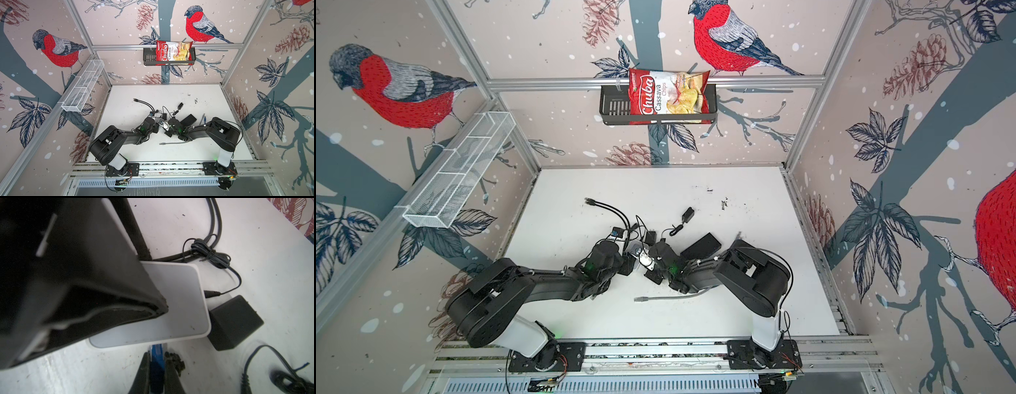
Estimate the depth separation of pixel (193, 219) relative to the blue plug @ (158, 350). Use inches. Round it.
4 inches

how far between the blue plug @ (158, 350) and pixel (180, 269)
Use inches. Round it.
3 inches

Kindly provide the distance between pixel (240, 291) and pixel (155, 358). Use inches. Round it.
6 inches

Which is farther away in this picture, pixel (155, 358) or pixel (218, 241)?
pixel (218, 241)

How far is it from pixel (218, 241) over to pixel (244, 289), in inches? Round it.
3 inches

How far from the camera would you say pixel (240, 291) is, in inches? Round it.
6 inches

How far off is pixel (180, 269) from whoever took this picture, in inches? Round it.
4 inches

Please tell me the depth of pixel (166, 293) as seen from the camera. Use inches. Round it.
4 inches

